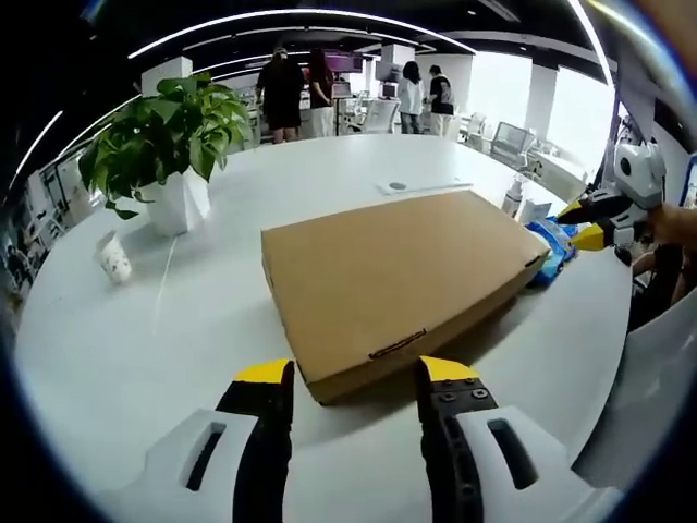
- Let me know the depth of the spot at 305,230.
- 21.3 cm from the camera.
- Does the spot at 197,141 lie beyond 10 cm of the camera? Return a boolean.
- True
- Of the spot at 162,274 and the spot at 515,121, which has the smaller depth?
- Going with the spot at 162,274.
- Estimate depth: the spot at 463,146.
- Estimated at 97.5 cm.
